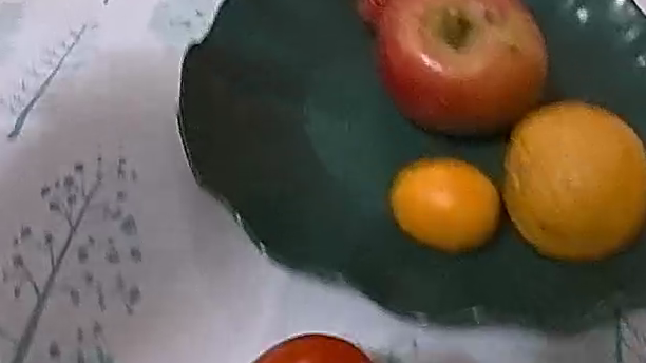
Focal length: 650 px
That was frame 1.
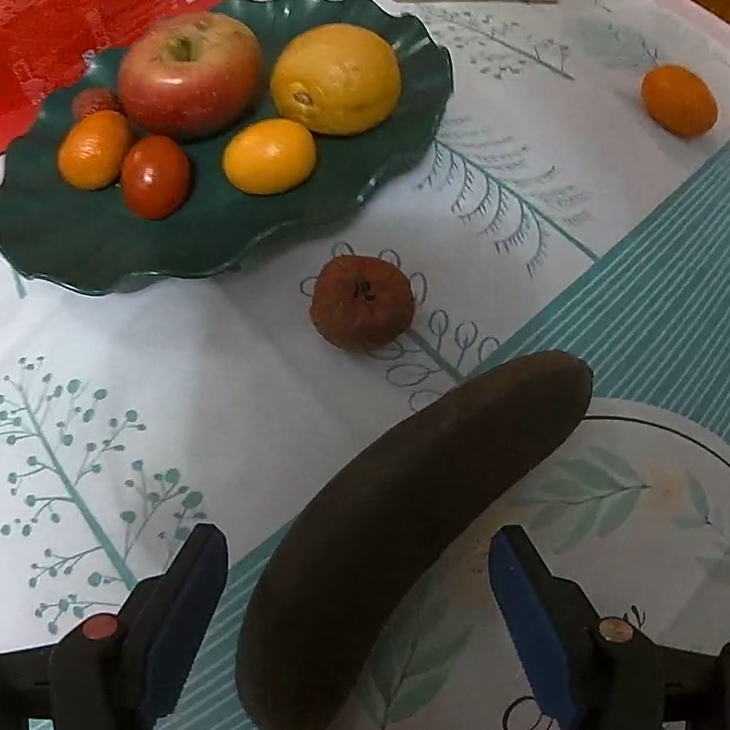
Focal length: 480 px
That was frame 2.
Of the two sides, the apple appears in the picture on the left.
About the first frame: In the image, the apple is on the right.
